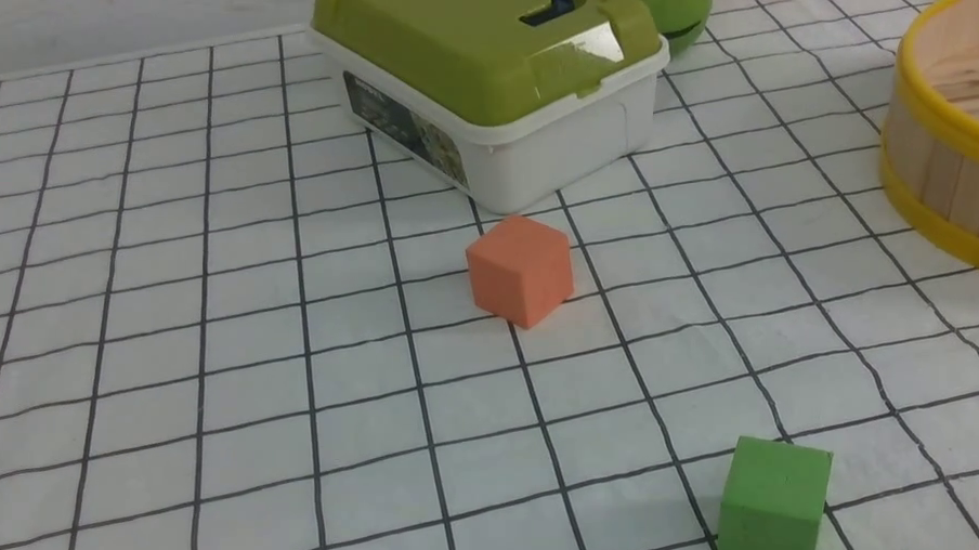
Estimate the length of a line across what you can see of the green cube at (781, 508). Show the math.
True size ≈ 3.4 cm
Endpoints: (722, 497), (821, 516)
Size in pixels = √((821 - 722)² + (516 - 497)²) = 101 px
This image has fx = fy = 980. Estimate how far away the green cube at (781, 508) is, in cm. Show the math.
Depth = focal length · true size / size in pixels = 980 · 3.4 / 101 = 33.0 cm
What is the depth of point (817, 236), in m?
0.503
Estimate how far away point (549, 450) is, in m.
0.410
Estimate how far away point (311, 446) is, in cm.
42.1
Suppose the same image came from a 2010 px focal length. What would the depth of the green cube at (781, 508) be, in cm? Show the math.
Depth = focal length · true size / size in pixels = 2010 · 3.4 / 101 = 67.7 cm
